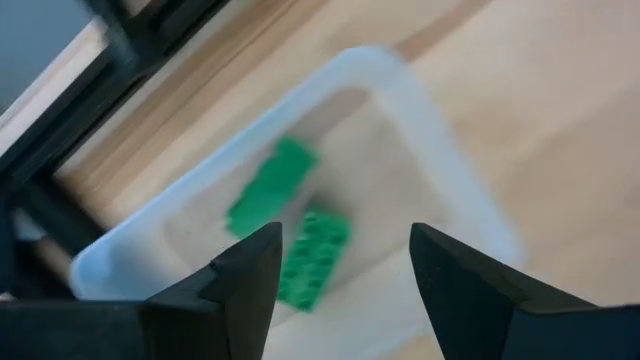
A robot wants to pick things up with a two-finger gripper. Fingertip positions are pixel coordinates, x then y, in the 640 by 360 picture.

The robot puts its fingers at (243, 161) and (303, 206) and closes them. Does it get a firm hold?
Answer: Yes

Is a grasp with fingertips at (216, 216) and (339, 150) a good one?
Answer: Yes

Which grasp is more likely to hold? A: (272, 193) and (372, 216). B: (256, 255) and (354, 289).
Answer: B

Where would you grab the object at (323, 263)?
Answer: [[272, 236], [348, 267]]

